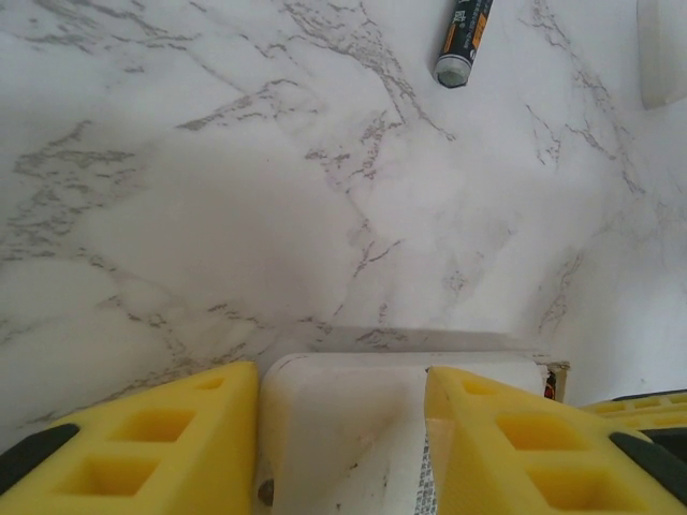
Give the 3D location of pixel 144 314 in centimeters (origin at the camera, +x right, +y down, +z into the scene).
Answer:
(-3.8, 1.1, 8.0)

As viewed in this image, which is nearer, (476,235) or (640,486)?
(640,486)

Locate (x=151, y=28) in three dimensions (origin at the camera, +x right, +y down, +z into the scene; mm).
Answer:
(-35, -42, 77)

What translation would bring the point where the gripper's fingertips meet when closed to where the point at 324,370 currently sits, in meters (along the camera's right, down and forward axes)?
(-0.005, -0.006, -0.008)

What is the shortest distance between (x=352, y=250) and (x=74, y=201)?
6.1 centimetres

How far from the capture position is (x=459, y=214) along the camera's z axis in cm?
13.0

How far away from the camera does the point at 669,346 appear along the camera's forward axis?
9.86 inches

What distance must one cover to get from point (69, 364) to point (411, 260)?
8.4 centimetres

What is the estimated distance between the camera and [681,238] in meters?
0.250

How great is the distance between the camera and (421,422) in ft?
0.324

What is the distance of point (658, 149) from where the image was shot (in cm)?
22.1

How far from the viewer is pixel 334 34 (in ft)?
0.327

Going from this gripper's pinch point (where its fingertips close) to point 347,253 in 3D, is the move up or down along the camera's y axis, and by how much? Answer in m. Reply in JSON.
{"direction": "up", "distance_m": 0.030}

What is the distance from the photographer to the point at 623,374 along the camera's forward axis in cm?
21.4

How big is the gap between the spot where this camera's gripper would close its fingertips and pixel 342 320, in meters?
0.018

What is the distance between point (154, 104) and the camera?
3.07 inches

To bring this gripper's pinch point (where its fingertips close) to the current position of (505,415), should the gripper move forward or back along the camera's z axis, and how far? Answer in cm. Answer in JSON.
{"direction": "back", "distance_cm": 2.5}

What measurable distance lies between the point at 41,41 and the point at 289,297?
0.065 m

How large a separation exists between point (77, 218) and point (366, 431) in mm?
70

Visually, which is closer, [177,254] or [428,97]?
[177,254]

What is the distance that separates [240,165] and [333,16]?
0.044 meters

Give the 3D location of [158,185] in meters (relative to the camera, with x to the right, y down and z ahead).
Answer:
(-0.035, -0.013, 0.079)

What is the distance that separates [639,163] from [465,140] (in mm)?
135

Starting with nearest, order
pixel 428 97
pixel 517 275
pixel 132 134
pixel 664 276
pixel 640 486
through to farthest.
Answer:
pixel 640 486, pixel 132 134, pixel 428 97, pixel 517 275, pixel 664 276

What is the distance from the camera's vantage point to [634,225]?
0.209m

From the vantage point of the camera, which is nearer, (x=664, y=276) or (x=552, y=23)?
(x=552, y=23)

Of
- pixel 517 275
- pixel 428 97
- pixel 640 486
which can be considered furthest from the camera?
pixel 517 275
